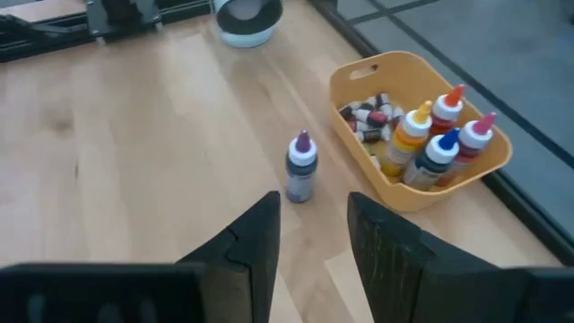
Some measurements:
I need to move sideways to line up with the red-labelled bottle at column 475, row 135, and the move is 7.4 inches right.
Looking through the camera, the orange bin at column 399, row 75 is about 16.9 inches away.
The camera sees the red-labelled bottle at column 475, row 135 at a depth of 12.0 inches.
From the hand's current position, the orange bin is to the right.
